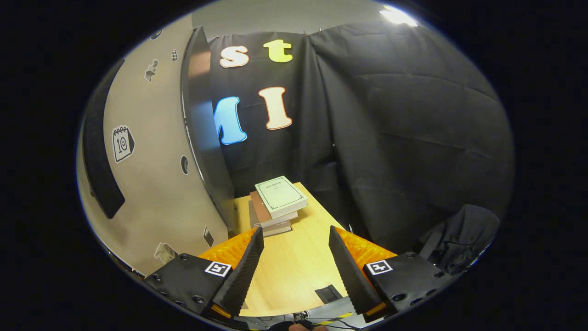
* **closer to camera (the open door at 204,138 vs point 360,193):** The open door at 204,138.
